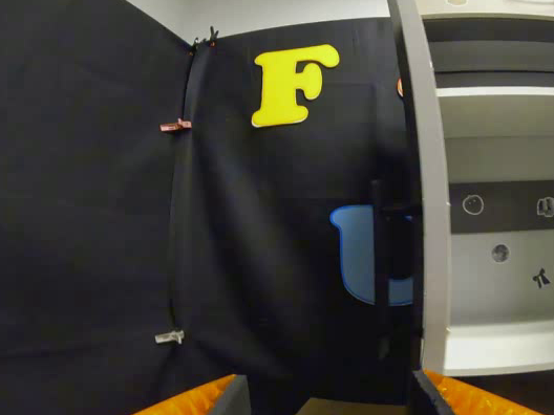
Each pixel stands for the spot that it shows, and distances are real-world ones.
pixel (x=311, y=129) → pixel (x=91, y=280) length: 31 inches
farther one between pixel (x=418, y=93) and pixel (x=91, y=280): pixel (x=91, y=280)
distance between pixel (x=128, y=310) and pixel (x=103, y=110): 23 inches
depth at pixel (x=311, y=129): 40 inches
